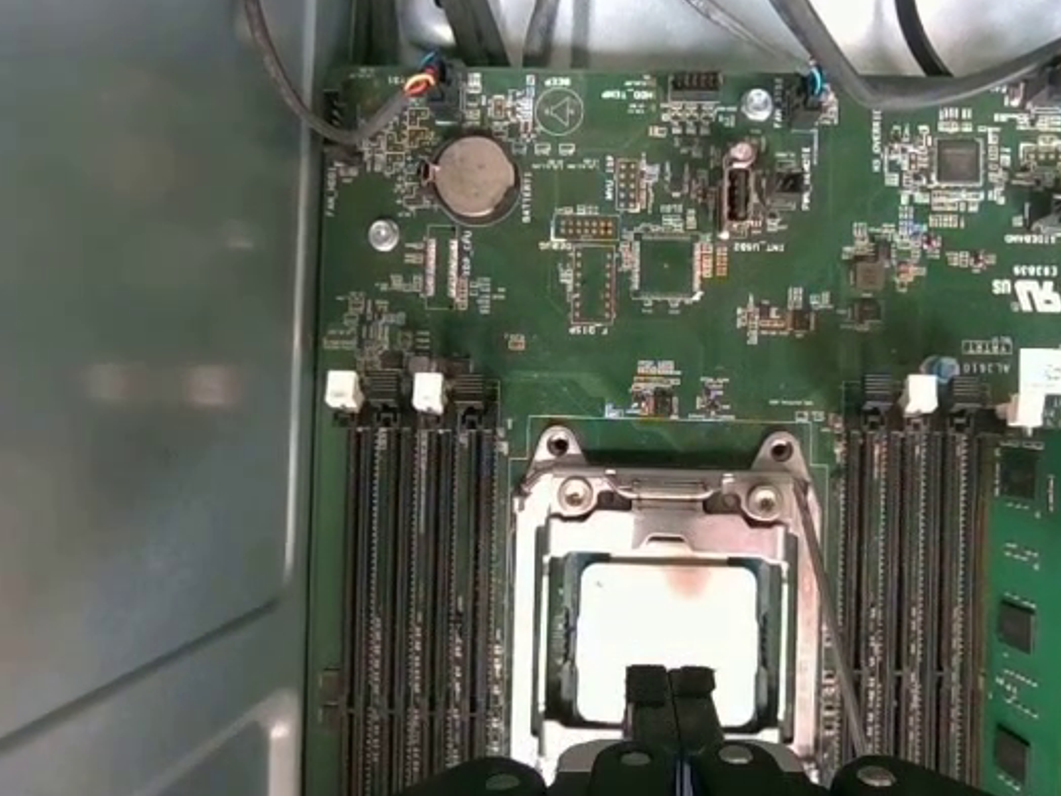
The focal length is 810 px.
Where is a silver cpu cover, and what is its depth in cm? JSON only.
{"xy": [675, 568], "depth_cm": 19.4}
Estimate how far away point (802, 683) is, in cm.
19.9
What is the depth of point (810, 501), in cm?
20.0
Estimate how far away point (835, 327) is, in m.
0.203
